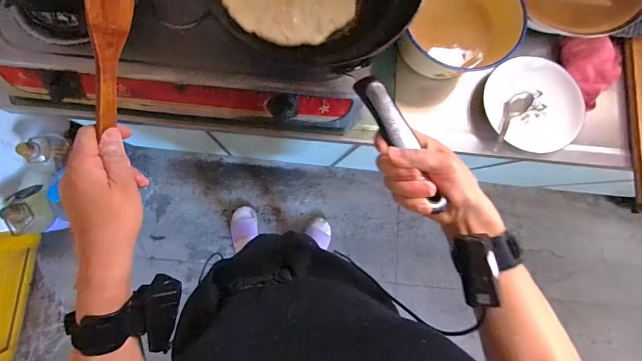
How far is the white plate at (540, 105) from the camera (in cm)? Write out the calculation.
Edges: (483, 106), (585, 107)
True size ≈ 21.3 cm
Size in pixels = √((585 − 483)² + (107 − 106)²) = 102 px
Focal length ≈ 340 px
Distance = focal length × true size ÷ size in pixels = 340 × 21.3 ÷ 102 = 71.0 cm
